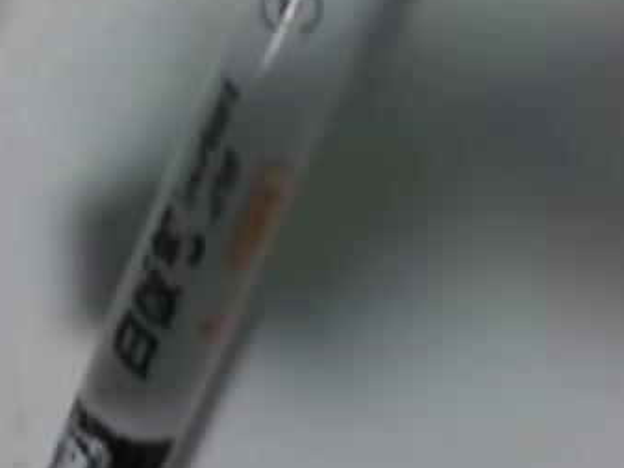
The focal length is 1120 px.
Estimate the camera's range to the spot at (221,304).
5.3 inches

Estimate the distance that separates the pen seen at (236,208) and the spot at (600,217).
2.0 inches

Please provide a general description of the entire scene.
A blurry, close-up view shows a pale, slender cylindrical object, resembling a pen or marker, lying diagonally across the left side of the image. It bears dark characters and orange markings, and its lower end has a black section. The background is a plain, blurred surface in grey and whitish tones.

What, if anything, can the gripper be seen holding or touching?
No gripper is visible in the photo, so nothing can be seen being held or touched by it.

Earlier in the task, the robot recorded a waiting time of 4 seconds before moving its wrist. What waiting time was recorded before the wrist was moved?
4 seconds

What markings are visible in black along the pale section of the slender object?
Blurred printed characters

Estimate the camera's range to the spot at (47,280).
5.9 inches

